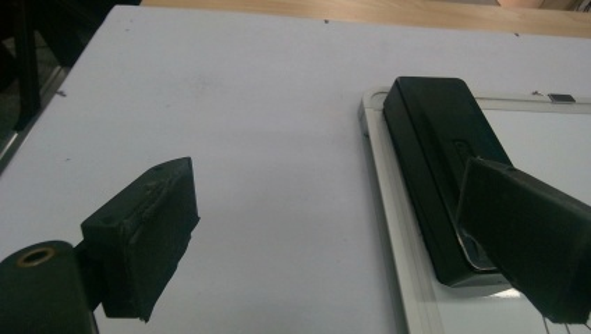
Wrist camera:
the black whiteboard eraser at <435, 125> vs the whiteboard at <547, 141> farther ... the whiteboard
